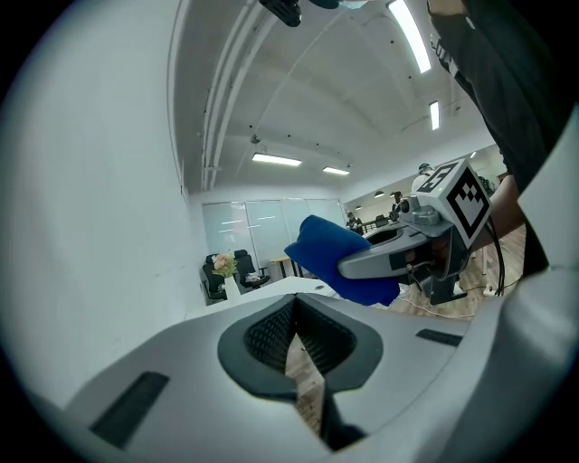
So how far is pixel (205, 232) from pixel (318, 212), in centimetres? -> 372.9 cm.
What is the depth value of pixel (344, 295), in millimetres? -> 159 mm.
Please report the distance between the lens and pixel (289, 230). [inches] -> 160.9 in.
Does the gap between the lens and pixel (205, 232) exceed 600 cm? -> No.
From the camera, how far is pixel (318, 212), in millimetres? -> 4962 mm.
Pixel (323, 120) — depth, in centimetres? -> 288.7 cm.
